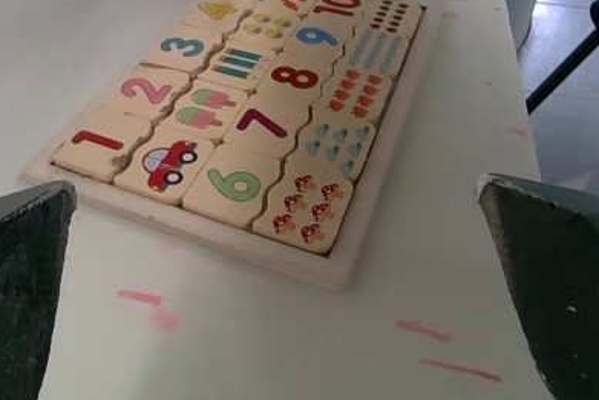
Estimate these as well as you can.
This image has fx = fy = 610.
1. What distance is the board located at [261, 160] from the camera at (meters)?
0.236 m
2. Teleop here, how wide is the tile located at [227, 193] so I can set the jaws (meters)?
0.026 m
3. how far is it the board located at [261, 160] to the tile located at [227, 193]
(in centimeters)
2.2 cm
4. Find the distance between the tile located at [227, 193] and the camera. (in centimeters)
22.3 cm
